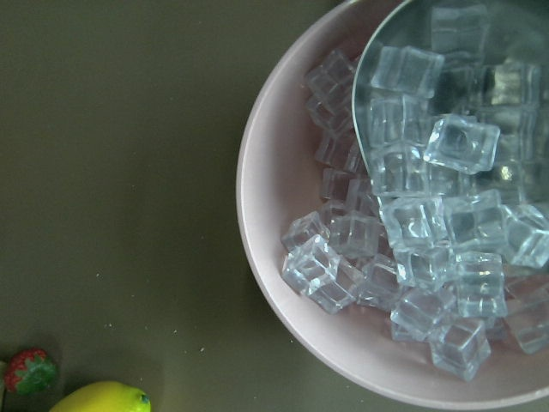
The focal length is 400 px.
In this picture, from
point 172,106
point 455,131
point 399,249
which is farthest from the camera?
point 172,106

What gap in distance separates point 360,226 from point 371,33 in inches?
4.10

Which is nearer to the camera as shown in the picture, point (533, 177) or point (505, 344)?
point (533, 177)

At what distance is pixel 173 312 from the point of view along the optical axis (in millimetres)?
299

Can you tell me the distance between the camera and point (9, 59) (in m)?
0.308

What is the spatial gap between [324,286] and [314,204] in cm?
6.6

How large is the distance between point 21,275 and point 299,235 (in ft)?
0.771

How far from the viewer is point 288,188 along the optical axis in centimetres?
24.6

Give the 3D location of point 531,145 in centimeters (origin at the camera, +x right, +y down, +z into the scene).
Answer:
(12.0, -2.8, 18.5)

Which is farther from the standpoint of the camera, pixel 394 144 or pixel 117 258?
pixel 117 258

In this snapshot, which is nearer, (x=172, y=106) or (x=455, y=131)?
(x=455, y=131)

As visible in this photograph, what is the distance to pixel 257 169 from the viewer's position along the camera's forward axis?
0.203m

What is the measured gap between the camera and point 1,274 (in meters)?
0.316

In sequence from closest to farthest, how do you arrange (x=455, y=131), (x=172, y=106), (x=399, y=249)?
1. (x=455, y=131)
2. (x=399, y=249)
3. (x=172, y=106)

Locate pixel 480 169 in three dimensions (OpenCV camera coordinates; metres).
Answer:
(0.092, -0.016, 0.177)

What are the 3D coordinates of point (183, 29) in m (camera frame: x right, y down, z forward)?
(-0.068, -0.129, 0.291)

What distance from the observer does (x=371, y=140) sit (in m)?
0.194

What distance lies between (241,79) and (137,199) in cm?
11.8

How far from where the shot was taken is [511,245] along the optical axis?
0.597 feet

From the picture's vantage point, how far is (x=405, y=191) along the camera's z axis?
19.1 centimetres

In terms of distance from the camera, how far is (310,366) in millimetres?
288

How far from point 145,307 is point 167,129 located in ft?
0.446

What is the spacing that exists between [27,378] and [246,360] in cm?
16.0
